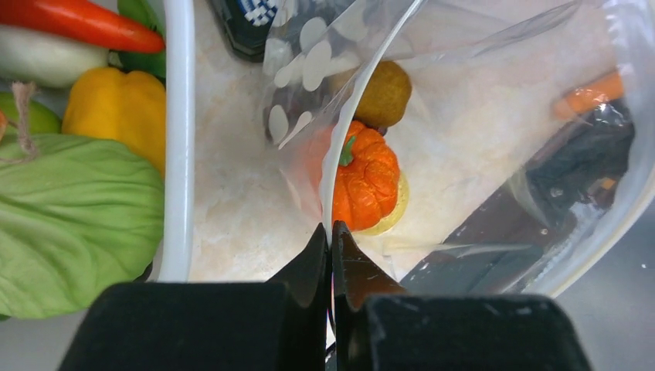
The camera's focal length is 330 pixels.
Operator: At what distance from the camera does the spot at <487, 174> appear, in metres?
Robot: 0.404 metres
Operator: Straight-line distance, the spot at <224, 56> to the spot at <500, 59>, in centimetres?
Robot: 33.1 centimetres
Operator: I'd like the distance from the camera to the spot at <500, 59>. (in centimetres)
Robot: 41.4 centimetres
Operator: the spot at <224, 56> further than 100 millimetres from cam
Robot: yes
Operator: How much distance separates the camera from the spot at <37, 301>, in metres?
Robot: 0.149 metres
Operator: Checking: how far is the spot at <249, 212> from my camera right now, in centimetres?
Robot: 31.6 centimetres
